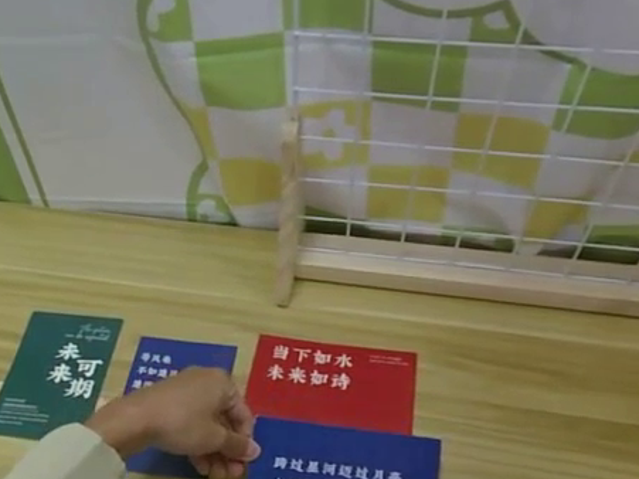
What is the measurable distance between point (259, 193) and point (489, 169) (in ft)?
0.717

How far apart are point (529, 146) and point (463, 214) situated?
0.100 metres

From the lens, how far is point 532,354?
2.104 feet

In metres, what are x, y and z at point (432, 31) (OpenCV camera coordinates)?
(0.081, -0.169, 0.539)

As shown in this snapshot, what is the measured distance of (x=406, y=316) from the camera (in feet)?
2.172

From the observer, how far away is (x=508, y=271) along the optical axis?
0.674 metres

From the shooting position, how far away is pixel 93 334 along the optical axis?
63.6cm

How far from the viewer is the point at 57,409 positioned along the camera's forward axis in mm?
575

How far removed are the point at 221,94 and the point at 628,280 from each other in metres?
0.404

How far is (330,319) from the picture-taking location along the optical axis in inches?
25.89

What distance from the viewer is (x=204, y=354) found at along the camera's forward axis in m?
0.626

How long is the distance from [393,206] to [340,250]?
7.3 cm

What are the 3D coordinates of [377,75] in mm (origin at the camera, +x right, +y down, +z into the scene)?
(45, -149, 594)

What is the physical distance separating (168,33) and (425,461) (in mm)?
423

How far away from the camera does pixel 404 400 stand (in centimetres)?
59.9

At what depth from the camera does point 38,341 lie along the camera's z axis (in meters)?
0.628

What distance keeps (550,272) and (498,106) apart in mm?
207

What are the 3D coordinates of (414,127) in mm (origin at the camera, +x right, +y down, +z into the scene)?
(79, -107, 624)
